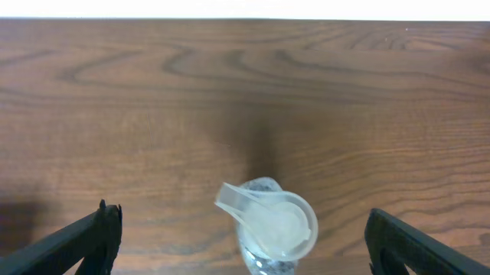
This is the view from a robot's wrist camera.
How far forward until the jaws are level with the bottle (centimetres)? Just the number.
3.0
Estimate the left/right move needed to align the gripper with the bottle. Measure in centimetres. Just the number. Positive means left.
-1.6
